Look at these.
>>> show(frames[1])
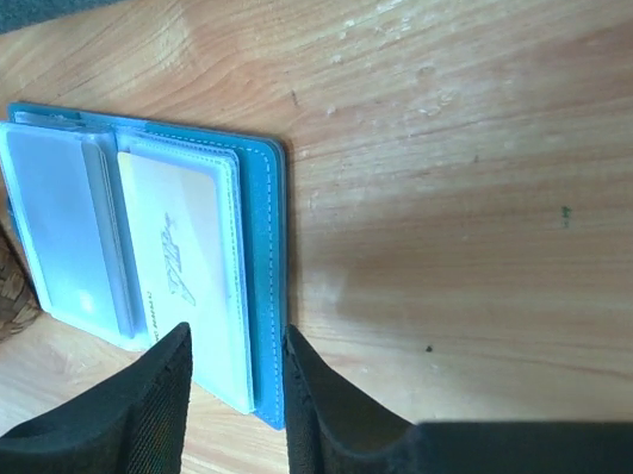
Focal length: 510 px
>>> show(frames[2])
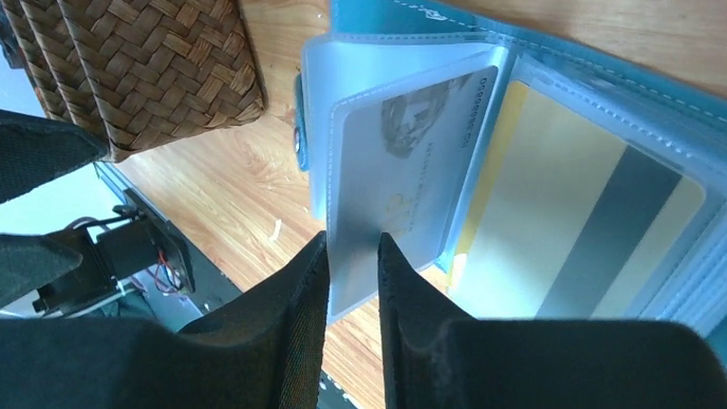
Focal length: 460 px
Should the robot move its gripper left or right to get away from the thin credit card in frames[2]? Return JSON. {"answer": "left"}
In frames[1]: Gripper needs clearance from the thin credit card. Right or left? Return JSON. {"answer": "right"}
